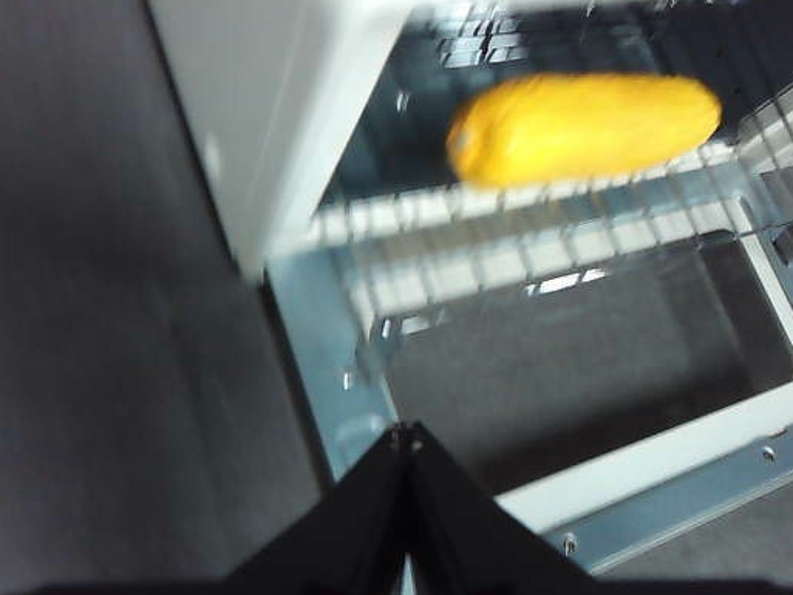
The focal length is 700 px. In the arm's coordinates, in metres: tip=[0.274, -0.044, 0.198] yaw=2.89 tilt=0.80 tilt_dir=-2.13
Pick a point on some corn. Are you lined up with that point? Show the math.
Corn: pixel (583, 130)
Spot straight below the gripper: (273, 546)
Error right in the image ≈ 0.091 m
Error up in the image ≈ 0.143 m
Image right, in the arm's axes = (cos(yaw), sin(yaw)) = (cos(2.89), sin(2.89)) = (-0.969, 0.249)
Image up, in the arm's axes = (-sin(yaw), cos(yaw)) = (-0.249, -0.969)
Move = error right × image right + error up × image up = 0.091 × (-0.969, 0.249) + 0.143 × (-0.249, -0.969) = (-0.124, -0.116) m
New position = tip + move = (0.274, -0.044) + (-0.124, -0.116) = (0.150, -0.160) m
Distance to move = √((-0.124)² + (-0.116)²) = 0.170 m
Lined up (within 0.02 m)? 0.170 ≥ 0.02, so no
